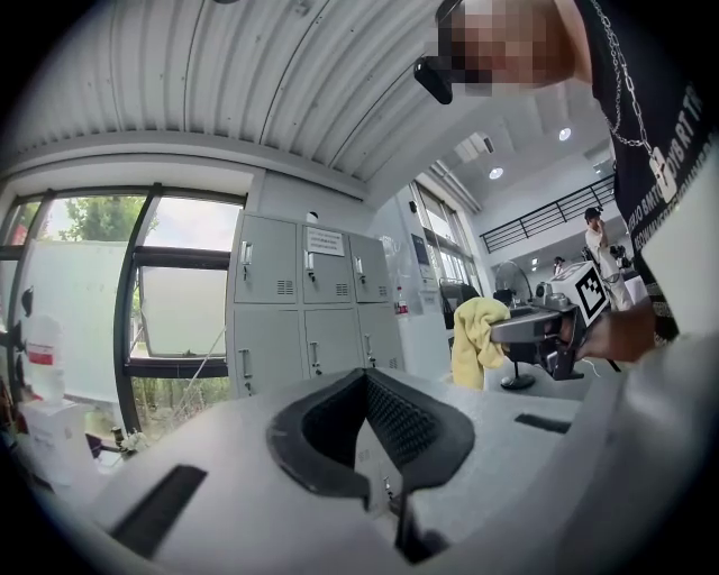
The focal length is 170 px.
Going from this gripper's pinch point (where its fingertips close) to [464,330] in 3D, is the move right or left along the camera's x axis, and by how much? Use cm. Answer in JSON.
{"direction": "right", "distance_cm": 13.2}

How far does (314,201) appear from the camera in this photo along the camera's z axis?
4.962ft

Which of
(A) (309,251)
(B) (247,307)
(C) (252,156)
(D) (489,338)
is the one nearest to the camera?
(D) (489,338)

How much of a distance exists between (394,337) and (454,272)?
3.396m

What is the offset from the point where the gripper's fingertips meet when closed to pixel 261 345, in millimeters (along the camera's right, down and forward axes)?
(-395, 180, 482)

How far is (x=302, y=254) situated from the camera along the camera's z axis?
32.13 inches

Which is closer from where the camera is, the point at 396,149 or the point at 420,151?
the point at 420,151

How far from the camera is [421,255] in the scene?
2366 millimetres

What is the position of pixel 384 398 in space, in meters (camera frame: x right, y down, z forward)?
(0.014, 0.062, 0.083)

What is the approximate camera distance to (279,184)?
4.398 ft

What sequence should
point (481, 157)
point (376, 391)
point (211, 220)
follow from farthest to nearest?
point (481, 157) → point (211, 220) → point (376, 391)

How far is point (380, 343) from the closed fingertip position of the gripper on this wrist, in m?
0.877

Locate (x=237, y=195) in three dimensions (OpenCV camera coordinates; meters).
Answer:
(-1.221, -0.900, 1.364)

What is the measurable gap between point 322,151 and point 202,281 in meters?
1.634

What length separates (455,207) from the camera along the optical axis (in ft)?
17.167

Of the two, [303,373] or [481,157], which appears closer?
[303,373]

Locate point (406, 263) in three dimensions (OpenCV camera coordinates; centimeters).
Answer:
(41.1, -20.3, 148.2)

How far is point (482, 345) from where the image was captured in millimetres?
188

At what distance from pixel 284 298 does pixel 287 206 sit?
3.354 ft

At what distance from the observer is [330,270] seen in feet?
2.915

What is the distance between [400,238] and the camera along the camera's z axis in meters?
2.168

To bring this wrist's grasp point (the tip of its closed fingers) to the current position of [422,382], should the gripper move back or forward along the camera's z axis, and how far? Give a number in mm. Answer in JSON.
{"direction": "back", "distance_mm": 24}

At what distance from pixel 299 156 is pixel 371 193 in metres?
0.881

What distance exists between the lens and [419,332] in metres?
1.081

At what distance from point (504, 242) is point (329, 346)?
264.70 inches

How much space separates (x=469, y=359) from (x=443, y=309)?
2.399 m
